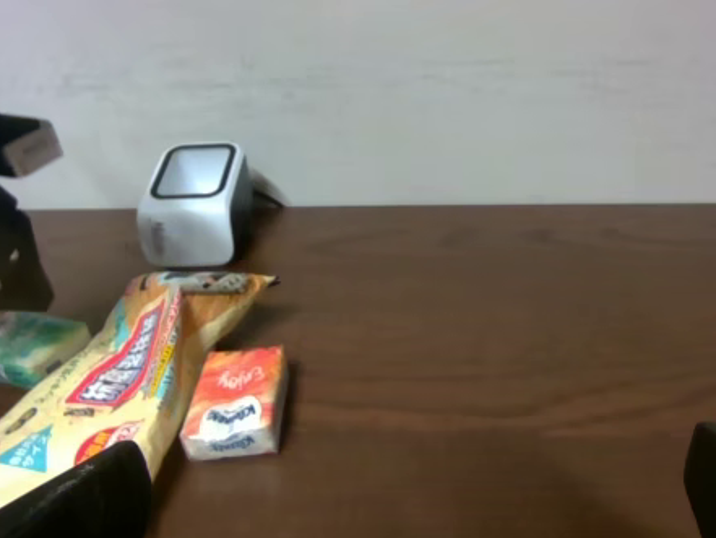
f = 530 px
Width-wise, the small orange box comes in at 0.052 m.
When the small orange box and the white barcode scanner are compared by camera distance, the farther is the white barcode scanner.
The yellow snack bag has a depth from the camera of 0.301 m.
